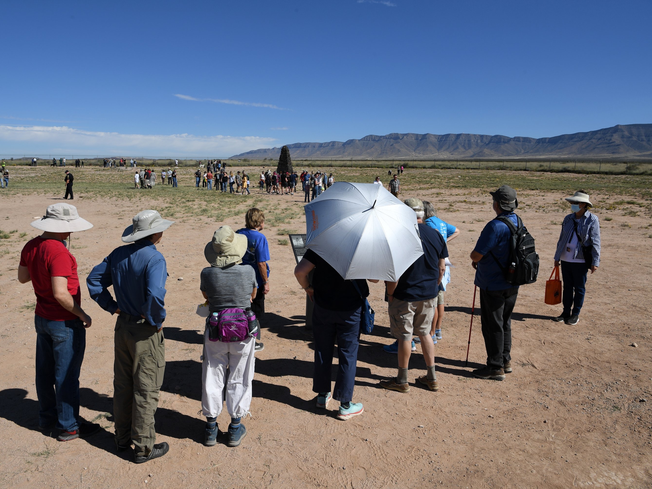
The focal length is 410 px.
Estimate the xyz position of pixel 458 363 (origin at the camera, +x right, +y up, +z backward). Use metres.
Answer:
(1.64, -1.49, -5.23)

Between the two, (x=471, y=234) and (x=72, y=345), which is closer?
(x=72, y=345)

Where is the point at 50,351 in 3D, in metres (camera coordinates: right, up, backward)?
(-2.33, -0.91, -3.42)

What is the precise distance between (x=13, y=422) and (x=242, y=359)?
2281 mm

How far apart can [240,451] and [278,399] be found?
34.4 inches

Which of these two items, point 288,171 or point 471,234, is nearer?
point 471,234

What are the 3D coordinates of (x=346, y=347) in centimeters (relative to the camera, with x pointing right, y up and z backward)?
(18, -94, -380)

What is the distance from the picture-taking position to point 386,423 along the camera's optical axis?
3.97 meters

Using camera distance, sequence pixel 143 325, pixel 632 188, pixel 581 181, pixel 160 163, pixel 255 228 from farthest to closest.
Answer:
pixel 160 163
pixel 581 181
pixel 632 188
pixel 255 228
pixel 143 325

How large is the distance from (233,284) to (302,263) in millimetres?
650

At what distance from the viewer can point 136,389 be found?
3.19m

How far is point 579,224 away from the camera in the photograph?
6.41 meters

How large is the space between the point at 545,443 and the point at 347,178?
142 ft

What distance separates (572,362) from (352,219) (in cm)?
373

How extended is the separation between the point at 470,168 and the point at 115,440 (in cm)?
7458

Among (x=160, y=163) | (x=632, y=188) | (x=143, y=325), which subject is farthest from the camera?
(x=160, y=163)

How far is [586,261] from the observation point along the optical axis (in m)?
6.38

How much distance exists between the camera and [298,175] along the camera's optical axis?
46259mm

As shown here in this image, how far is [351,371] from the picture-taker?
388cm

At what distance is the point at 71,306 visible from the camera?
10.4 ft

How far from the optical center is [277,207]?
2212 cm

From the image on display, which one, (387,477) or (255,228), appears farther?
(255,228)

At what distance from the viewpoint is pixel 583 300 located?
22.5 feet
